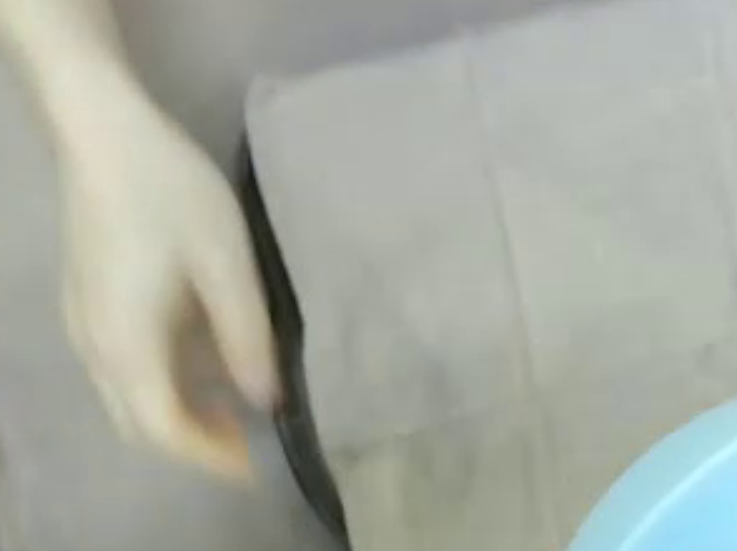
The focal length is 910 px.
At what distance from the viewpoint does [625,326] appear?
0.376 metres

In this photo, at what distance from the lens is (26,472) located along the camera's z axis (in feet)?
1.322

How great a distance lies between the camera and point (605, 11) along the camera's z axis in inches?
15.05

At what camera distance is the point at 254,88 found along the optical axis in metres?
0.398

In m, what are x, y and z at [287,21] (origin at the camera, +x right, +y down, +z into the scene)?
(-0.040, -0.119, 0.415)

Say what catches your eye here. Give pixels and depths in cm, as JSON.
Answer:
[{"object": "mat", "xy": [665, 244], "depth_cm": 37.7}]

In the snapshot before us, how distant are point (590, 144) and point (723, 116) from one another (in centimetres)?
6.3

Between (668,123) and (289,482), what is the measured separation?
23.4 cm

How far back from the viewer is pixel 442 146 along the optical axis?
38.0cm

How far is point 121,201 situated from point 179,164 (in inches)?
1.02

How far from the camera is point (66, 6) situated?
0.325 meters

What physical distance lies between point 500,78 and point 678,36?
8.4cm

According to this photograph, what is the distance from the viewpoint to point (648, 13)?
1.251ft

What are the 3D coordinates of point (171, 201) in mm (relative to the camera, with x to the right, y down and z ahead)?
(-72, -27, 326)

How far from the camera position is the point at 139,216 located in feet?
1.055
